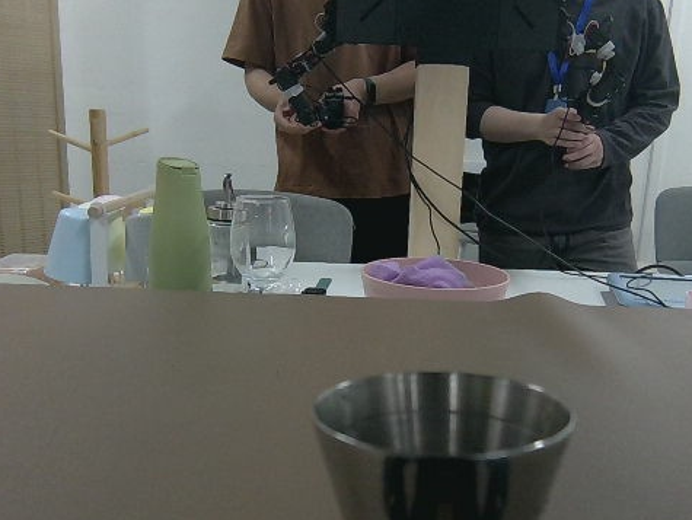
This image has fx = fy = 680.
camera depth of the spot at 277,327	0.604 metres.
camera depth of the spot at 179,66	2.512 metres.
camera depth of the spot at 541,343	0.581 metres.
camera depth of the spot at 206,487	0.339 metres.
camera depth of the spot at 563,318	0.658 metres.
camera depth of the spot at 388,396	0.207 metres.
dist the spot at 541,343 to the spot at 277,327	0.233 metres.
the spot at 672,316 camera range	0.678 metres.
